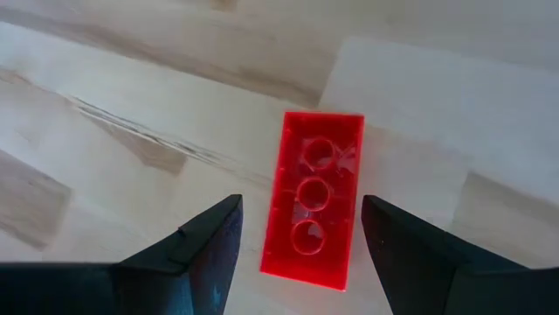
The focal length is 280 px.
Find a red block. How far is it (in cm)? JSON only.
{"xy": [307, 245], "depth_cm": 10.2}
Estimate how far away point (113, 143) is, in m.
0.162
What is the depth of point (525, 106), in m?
0.111
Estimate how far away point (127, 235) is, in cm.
14.7
